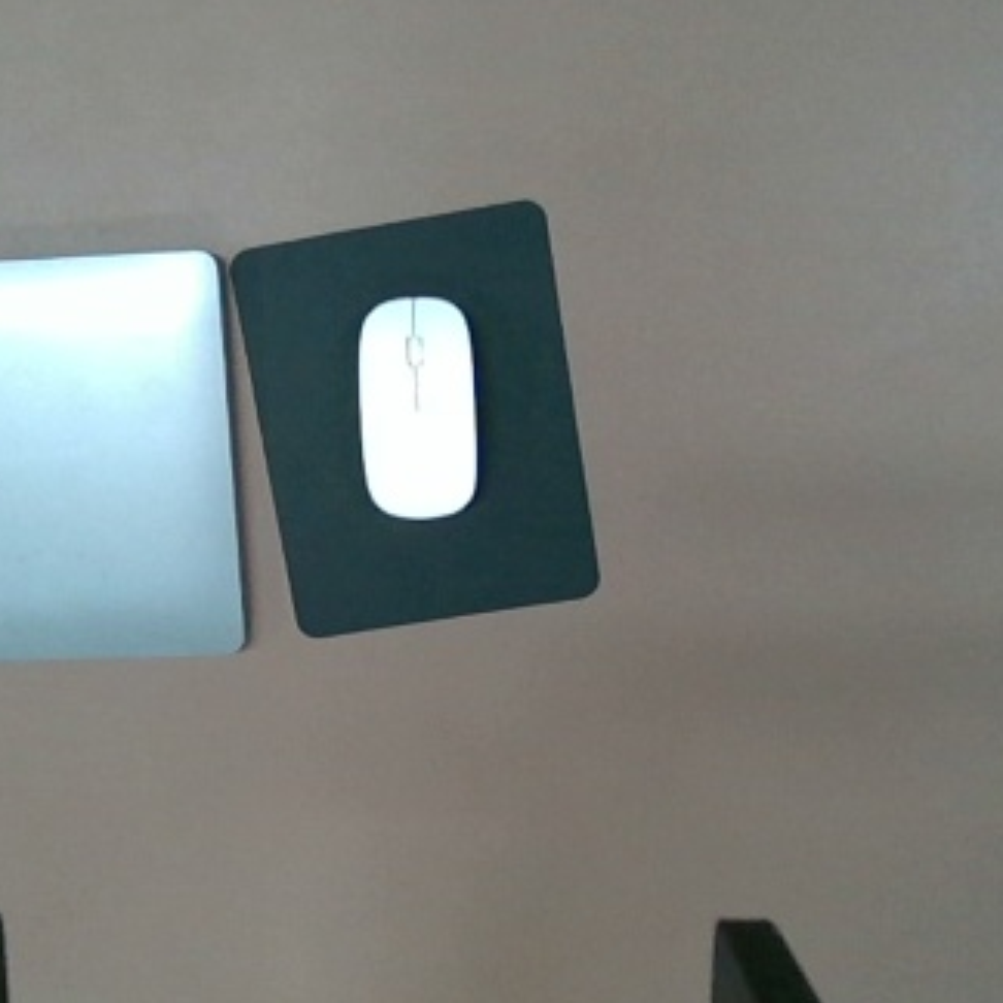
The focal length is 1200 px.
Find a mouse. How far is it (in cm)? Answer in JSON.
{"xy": [413, 357], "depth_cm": 59.9}
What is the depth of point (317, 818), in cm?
66.8
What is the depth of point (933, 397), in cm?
61.7
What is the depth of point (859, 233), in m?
0.60
